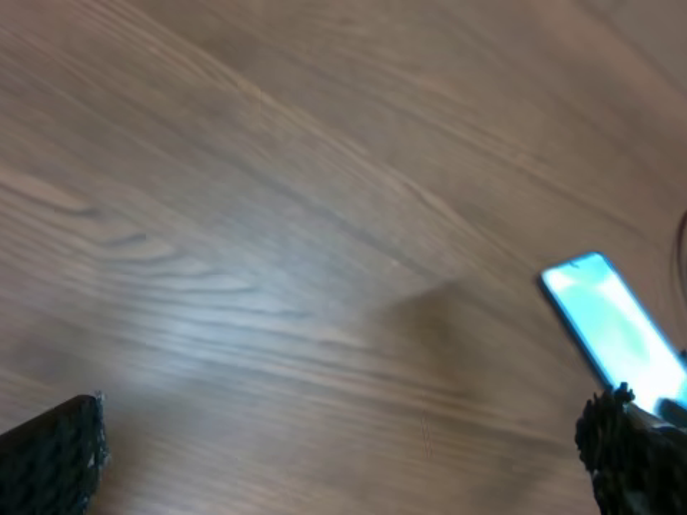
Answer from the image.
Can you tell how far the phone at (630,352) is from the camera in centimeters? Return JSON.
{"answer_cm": 29.8}

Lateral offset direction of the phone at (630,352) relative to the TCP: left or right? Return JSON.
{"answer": "right"}

